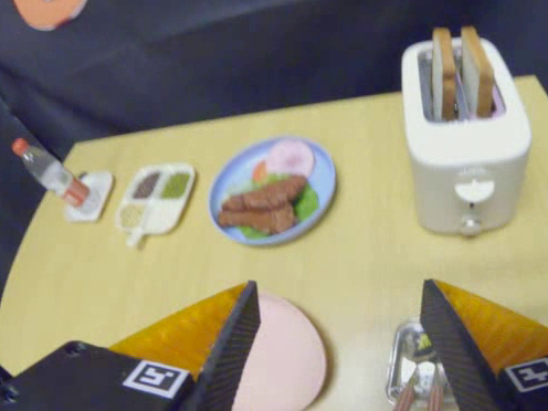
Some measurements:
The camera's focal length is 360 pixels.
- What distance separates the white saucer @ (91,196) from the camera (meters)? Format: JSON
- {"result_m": 0.687}
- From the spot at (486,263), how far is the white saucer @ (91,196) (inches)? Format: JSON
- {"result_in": 28.3}
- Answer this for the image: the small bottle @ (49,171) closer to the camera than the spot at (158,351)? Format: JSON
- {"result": false}
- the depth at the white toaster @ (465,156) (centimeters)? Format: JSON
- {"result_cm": 27.9}
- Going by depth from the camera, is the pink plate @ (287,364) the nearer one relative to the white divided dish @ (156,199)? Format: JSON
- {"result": true}
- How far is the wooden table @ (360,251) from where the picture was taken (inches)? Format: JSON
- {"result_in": 17.4}
